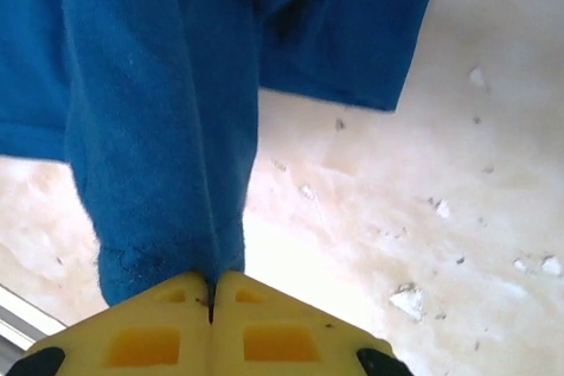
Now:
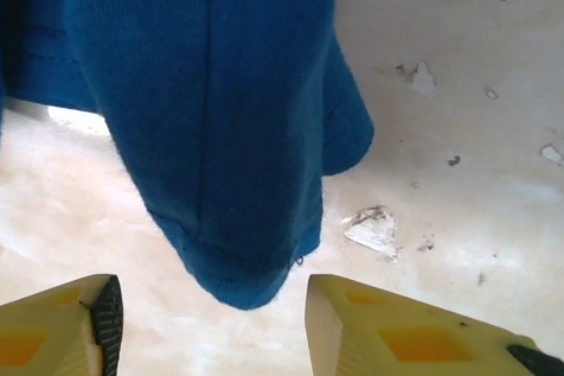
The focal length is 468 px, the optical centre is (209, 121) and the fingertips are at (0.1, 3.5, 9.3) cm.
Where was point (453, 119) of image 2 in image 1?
[460, 234]
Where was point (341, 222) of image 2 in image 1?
[389, 291]
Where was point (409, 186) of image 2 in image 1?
[432, 273]
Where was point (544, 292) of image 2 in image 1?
[519, 362]
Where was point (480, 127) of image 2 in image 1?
[476, 242]
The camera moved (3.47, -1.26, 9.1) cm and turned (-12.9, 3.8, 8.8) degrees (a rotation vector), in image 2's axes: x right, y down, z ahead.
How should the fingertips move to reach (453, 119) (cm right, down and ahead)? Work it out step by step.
Same point in image 1: (460, 234)
Lens distortion: small
Without the rotation = (460, 234) rotated by (12.9, -3.8, -8.8) degrees = (423, 90)
Shift in x = 423 - 453 = -30 px
Pixels from centre = 423 - 209 = 214 px
Depth = (focal length * move right - pixels from centre * move ahead) / shift = (468 * 3.47 - 214 * 9.1) / (-30) = (1623.96 - 1947.4) / (-30) = -323.44 / (-30) = 10.8 cm
Right of the camera = (x - centre x) * depth / focal length = (453 - 209) * 10.8 / 468 = 5.6 cm
Down from the camera = (y - centre y) * depth / focal length = (119 - 121) * 10.8 / 468 = 0.0 cm
Offset = (right, down, depth) - fingertips = (5.6, 0.0, 10.8) - (0.1, 3.5, 9.3) = (5.5, -3.5, 1.5) cm
Is that point where the fingertips would close? no
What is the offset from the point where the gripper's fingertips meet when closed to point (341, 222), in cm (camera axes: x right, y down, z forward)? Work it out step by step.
Same point in image 1: (389, 291)
Lens distortion: small
Without the rotation = (389, 291) rotated by (12.9, -3.8, -8.8) degrees = (361, 152)
Shift in y = 152 - 222 = -70 px
Pixels from centre = 152 - 121 = 31 px
Depth = (focal length * move down - pixels from centre * move ahead) / shift = (468 * (-1.26) - 31 * 9.1) / (-70) = (-589.68 - 282.1) / (-70) = -871.78 / (-70) = 12.5 cm
Right of the camera = (x - centre x) * depth / focal length = (341 - 209) * 12.5 / 468 = 3.5 cm
Down from the camera = (y - centre y) * depth / focal length = (222 - 121) * 12.5 / 468 = 2.7 cm
Offset = (right, down, depth) - fingertips = (3.5, 2.7, 12.5) - (0.1, 3.5, 9.3) = (3.4, -0.8, 3.2) cm
Is that point where the fingertips would close? no
